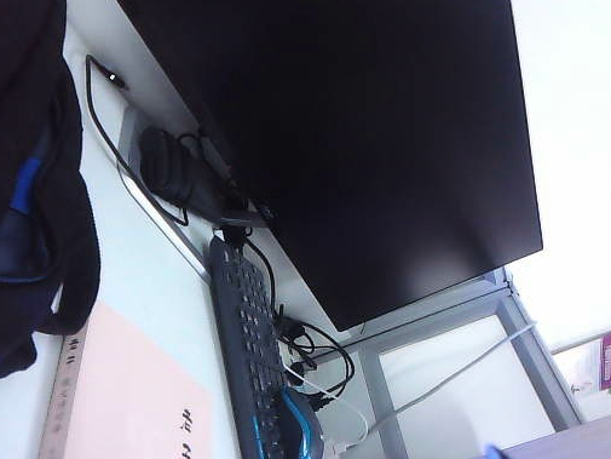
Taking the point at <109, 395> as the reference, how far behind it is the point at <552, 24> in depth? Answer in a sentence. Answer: The point at <552, 24> is farther from the camera than the point at <109, 395> by 32.3 centimeters.
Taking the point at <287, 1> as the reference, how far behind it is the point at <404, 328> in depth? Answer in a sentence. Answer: The point at <404, 328> is farther from the camera than the point at <287, 1> by 53.2 centimeters.
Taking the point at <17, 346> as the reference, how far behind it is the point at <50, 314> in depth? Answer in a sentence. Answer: The point at <50, 314> is farther from the camera than the point at <17, 346> by 9.7 centimeters.
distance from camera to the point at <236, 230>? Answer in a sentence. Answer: The point at <236, 230> appears at a camera distance of 74.7 centimeters.
